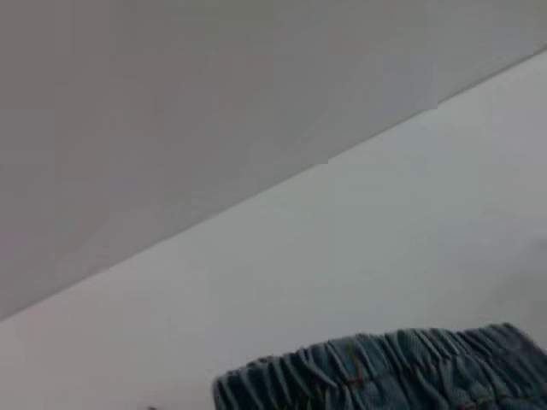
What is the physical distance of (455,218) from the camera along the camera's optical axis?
0.394m

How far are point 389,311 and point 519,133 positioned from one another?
0.254 m

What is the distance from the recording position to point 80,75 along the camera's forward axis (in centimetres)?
30.8

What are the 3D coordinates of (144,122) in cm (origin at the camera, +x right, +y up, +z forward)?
(-8.2, 5.7, 34.7)

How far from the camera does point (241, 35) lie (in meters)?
0.361

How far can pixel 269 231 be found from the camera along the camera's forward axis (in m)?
0.404

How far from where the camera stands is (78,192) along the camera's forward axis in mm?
342

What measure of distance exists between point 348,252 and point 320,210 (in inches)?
2.16

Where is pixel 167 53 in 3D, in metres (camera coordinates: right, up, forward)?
(-0.064, 0.099, 0.334)

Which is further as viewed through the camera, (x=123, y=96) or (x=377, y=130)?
(x=377, y=130)

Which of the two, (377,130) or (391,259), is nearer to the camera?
(391,259)

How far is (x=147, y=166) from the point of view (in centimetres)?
36.5

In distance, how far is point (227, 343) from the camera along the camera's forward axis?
32.0cm

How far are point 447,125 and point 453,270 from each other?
0.203 metres

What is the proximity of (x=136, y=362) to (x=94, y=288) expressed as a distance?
0.080 metres

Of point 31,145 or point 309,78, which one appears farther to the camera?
point 309,78

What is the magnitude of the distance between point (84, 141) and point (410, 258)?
23.0 centimetres

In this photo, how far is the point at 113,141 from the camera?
13.38 inches

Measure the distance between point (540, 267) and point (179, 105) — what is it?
10.37 inches

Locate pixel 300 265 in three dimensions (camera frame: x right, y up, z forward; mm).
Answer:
(23, -41, 369)

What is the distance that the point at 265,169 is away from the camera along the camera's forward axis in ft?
1.424
